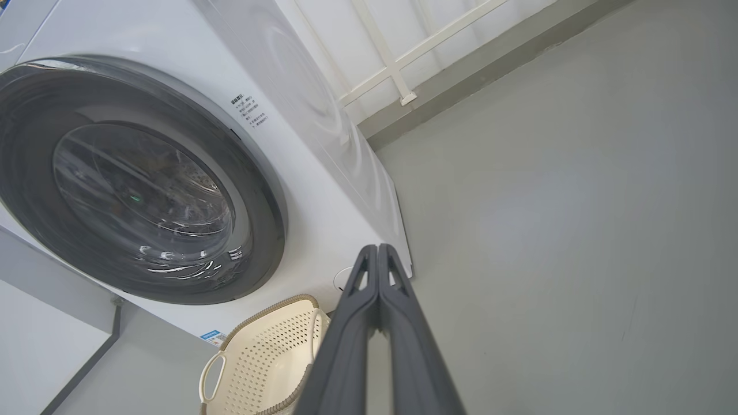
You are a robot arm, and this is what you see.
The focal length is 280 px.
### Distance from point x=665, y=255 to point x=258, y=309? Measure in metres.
0.765

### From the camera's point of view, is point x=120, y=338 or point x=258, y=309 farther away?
point x=120, y=338

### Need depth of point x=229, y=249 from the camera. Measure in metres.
0.526

